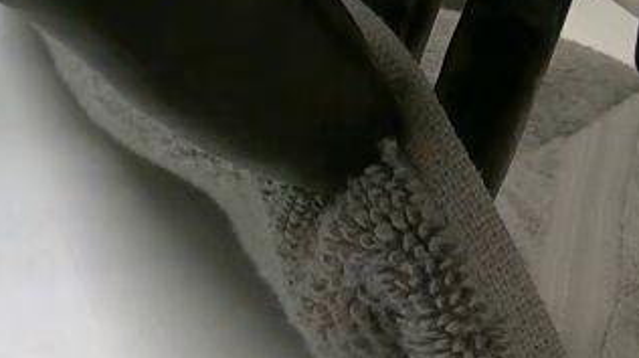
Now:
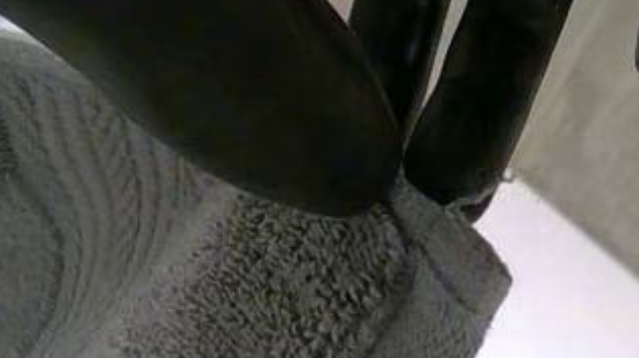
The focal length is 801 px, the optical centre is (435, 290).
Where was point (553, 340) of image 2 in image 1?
out of view
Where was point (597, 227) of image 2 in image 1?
out of view
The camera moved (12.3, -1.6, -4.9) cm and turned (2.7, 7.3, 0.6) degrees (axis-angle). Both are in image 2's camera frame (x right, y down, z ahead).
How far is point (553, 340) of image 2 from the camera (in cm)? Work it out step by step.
Same point in image 1: out of view, so can't triangulate
Estimated depth ≈ 59.1 cm
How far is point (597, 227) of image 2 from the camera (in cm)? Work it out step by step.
Same point in image 1: out of view, so can't triangulate
Estimated depth ≈ 74.0 cm
